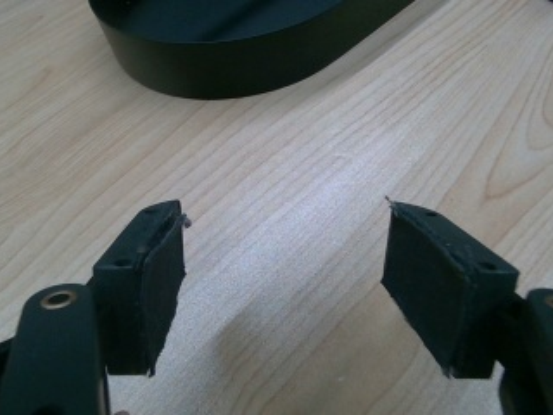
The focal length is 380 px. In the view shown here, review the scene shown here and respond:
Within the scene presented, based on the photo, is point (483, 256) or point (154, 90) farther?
point (154, 90)

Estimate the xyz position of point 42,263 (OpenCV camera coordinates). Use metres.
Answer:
(-0.092, 0.022, 0.140)

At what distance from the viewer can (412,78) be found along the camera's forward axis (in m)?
0.179

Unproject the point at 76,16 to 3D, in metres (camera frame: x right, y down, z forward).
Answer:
(-0.132, -0.126, 0.237)

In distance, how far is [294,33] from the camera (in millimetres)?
166

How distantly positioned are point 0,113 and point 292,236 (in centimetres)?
17.4

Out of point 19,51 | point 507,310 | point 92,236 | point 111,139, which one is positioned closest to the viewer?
point 507,310

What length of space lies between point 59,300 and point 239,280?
0.234ft

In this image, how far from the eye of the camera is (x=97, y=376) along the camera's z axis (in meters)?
0.050

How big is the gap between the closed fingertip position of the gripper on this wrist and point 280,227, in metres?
0.028

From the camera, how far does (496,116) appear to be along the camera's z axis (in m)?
0.162

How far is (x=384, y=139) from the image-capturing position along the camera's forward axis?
16.1cm

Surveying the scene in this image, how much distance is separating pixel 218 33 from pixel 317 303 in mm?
159

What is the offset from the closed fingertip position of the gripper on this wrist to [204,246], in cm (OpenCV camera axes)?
(-2.8, 0.7, 2.5)

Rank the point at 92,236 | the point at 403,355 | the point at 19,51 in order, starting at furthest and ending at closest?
the point at 19,51
the point at 92,236
the point at 403,355

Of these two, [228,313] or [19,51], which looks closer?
[228,313]

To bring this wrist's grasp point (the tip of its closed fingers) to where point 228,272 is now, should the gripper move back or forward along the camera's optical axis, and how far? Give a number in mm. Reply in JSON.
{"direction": "forward", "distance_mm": 19}

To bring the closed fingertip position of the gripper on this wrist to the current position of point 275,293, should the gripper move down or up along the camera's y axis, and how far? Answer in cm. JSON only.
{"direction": "down", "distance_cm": 2.2}

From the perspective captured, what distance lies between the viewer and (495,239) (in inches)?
5.23

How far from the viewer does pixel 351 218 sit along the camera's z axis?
14.1 centimetres

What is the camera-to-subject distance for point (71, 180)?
0.529 feet

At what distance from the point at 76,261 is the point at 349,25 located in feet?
0.531

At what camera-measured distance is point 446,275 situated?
0.075 m

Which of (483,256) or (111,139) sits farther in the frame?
(111,139)

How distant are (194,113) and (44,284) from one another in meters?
0.099

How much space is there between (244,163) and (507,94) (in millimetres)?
118

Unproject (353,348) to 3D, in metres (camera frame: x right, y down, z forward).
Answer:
(0.023, 0.043, 0.117)
